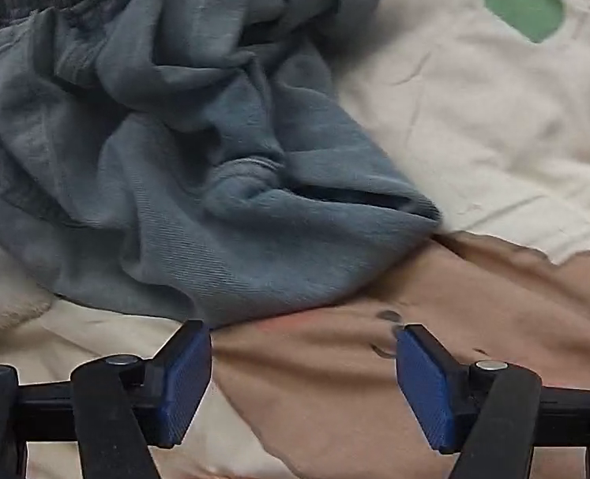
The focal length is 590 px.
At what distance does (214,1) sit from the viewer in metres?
0.295

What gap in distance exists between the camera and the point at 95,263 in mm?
328

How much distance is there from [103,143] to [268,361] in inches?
6.43

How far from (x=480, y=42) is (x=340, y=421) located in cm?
21.9

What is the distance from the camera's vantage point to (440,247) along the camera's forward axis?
0.272m

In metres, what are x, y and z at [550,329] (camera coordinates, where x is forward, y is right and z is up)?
(0.229, 0.106, -0.039)

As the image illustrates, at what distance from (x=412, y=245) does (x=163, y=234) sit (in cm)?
12.2

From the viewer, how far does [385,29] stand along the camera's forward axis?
13.95 inches

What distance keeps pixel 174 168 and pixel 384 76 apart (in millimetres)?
134

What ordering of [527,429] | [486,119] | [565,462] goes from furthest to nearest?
[486,119] → [565,462] → [527,429]

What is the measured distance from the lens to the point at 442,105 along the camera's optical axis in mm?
309

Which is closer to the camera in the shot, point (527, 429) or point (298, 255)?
point (527, 429)

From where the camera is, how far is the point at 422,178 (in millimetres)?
294

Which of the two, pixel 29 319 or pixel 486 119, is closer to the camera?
pixel 486 119

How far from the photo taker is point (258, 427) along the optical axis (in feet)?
0.865

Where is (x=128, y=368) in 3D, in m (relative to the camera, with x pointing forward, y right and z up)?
(0.096, -0.028, -0.022)

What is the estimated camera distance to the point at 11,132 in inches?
12.63

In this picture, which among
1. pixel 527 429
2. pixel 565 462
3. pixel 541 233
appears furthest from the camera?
pixel 541 233

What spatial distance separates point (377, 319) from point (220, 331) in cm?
8.2

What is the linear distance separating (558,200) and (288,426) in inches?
6.40

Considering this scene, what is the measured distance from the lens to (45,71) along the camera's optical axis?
0.319 metres

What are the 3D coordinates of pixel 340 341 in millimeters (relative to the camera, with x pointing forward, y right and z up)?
(263, 20, -46)

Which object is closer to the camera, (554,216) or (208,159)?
(554,216)
